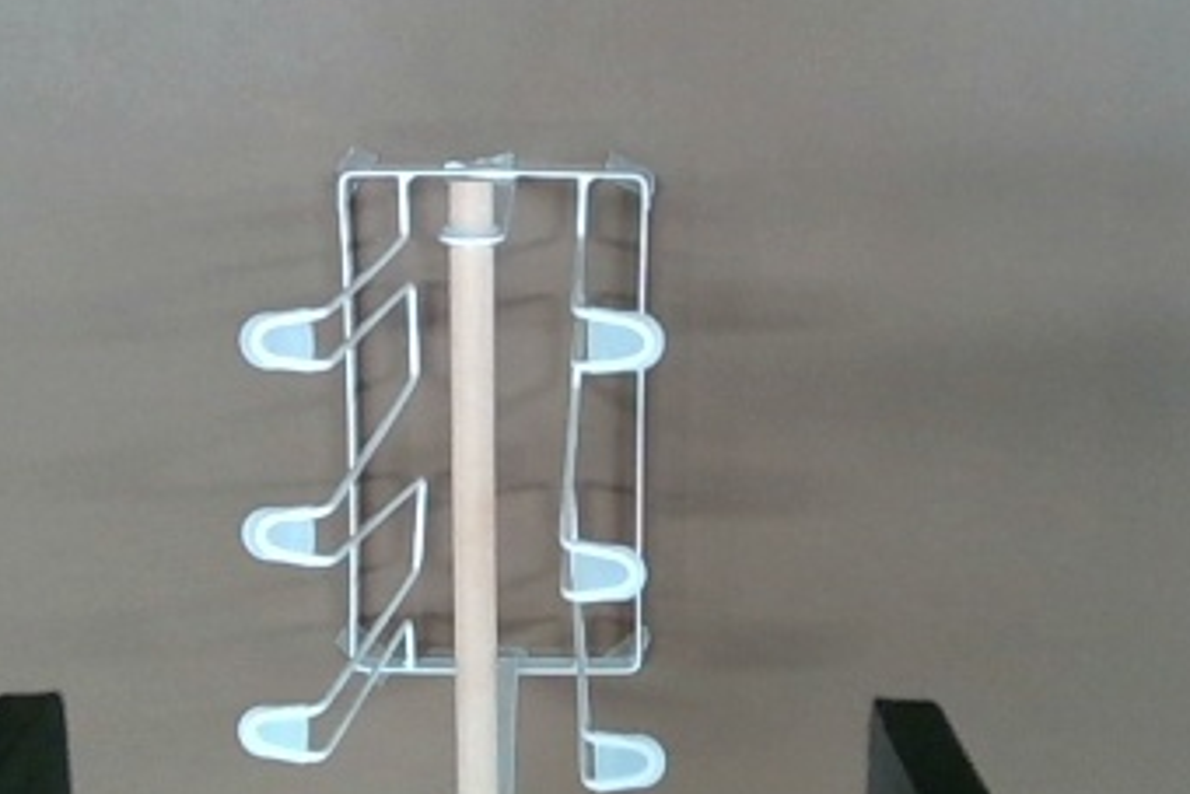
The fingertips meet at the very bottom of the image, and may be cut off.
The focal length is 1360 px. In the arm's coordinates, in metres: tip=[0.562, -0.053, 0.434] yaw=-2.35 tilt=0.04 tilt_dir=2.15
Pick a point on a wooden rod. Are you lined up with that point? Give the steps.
Wooden rod: pixel (467, 197)
Where the gripper would land: (538, 286)
Gap right in the picture ≈ -0.017 m
Gap up in the picture ≈ 0.052 m
Picture right, in the arm's axes = (cos(yaw), sin(yaw)) = (cos(-2.35), sin(-2.35)) = (-0.703, -0.711)
Picture up, in the arm's axes = (-sin(yaw), cos(yaw)) = (0.711, -0.703)
Move = gap right × picture right + gap up × picture up = -0.017 × (-0.703, -0.711) + 0.052 × (0.711, -0.703) = (0.049, -0.024) m
New position = tip + move = (0.562, -0.053) + (0.049, -0.024) = (0.611, -0.077) m
Length of the move = √(0.049² + (-0.024)²) = 0.055 m
Lined up (within 0.02 m)? 0.055 ≥ 0.02, so no
